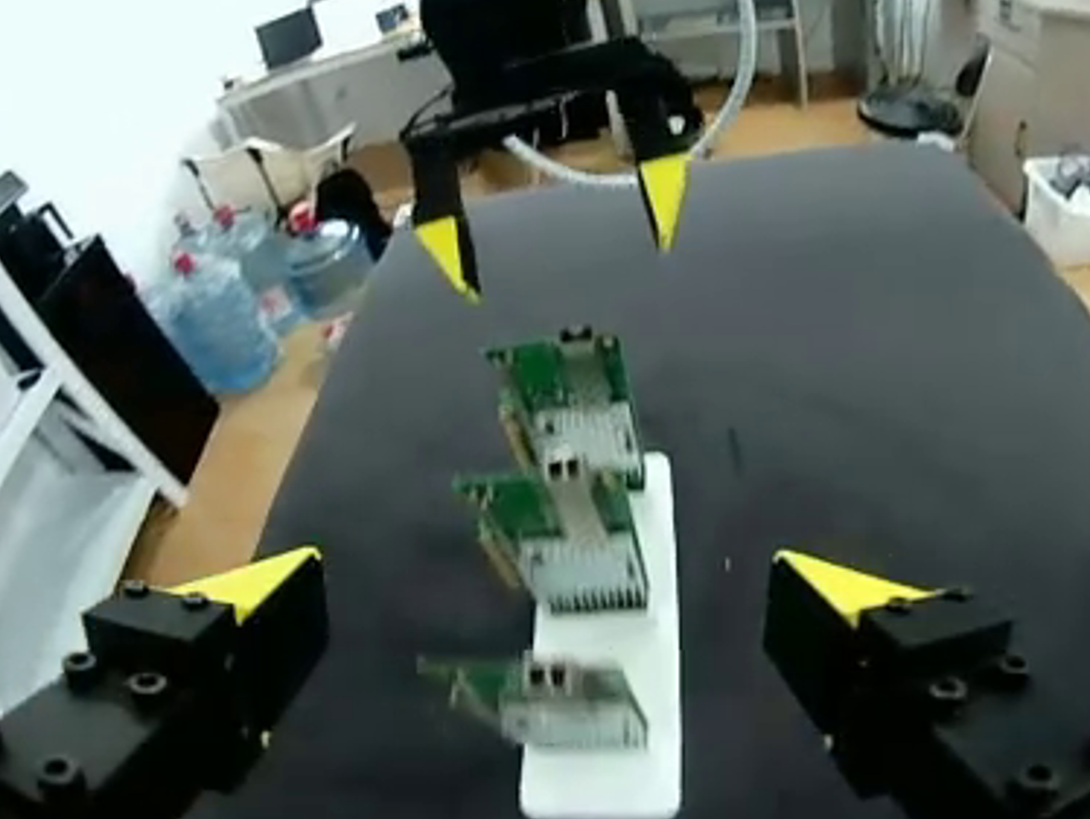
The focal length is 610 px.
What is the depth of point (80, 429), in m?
1.393
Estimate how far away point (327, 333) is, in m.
1.758
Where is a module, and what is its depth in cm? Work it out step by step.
Pixel: (563, 394)
Opposite edges: (505, 428), (631, 403)
Apparent size = sqrt((631 - 505)**2 + (428 - 403)**2) = 128 px
Physical size ~ 6.7 cm
Distance from the camera = focal length * physical size / apparent size = 610 * 6.7 / 128 = 31.9 cm
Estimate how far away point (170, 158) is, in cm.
210.8
